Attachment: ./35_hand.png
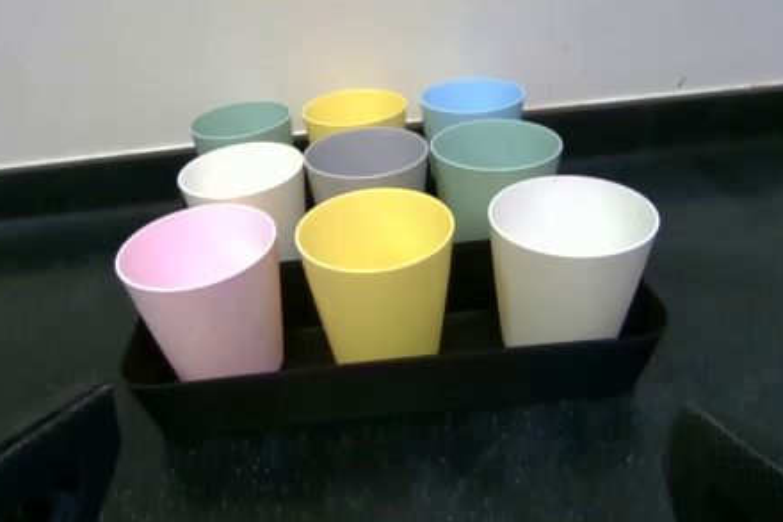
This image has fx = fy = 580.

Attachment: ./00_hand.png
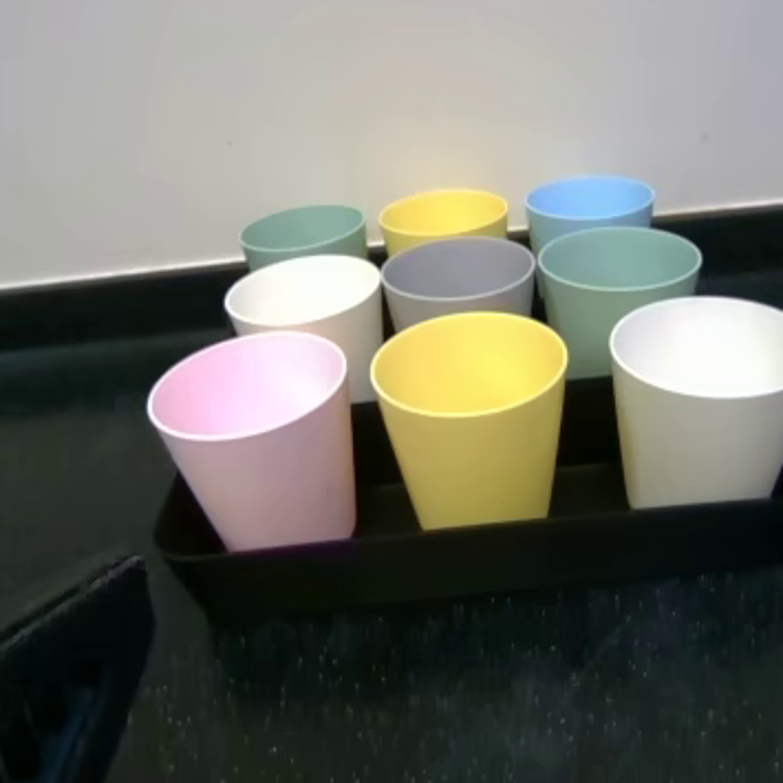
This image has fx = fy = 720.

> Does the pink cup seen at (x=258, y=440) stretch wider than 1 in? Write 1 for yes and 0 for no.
1
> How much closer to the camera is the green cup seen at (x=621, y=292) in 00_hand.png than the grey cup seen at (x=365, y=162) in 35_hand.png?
2.8 in.
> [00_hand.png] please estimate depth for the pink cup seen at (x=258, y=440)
Approx. 9.7 in.
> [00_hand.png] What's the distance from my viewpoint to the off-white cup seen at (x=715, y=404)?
Approx. 9.5 in.
